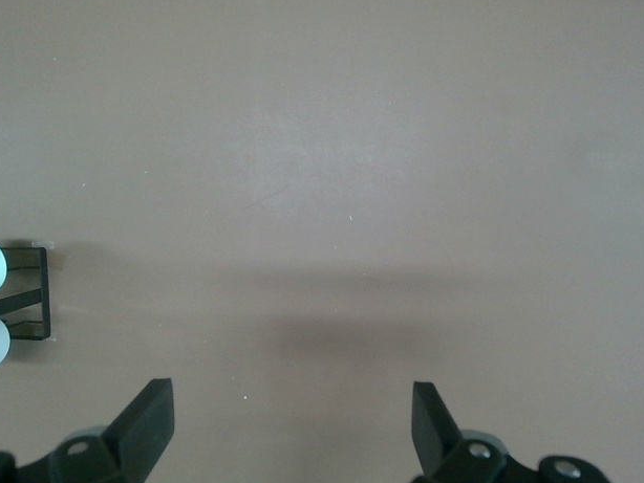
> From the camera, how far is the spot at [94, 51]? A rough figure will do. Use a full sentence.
The camera depth at the spot at [94, 51] is 54 cm.
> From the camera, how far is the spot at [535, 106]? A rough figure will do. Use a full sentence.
The camera depth at the spot at [535, 106] is 54 cm.
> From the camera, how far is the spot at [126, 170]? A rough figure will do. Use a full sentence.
The camera depth at the spot at [126, 170] is 56 cm.
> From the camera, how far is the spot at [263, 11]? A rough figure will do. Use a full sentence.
The camera depth at the spot at [263, 11] is 53 cm.
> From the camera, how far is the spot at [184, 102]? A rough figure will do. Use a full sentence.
The camera depth at the spot at [184, 102] is 55 cm.
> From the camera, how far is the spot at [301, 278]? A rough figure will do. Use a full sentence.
The camera depth at the spot at [301, 278] is 57 cm.
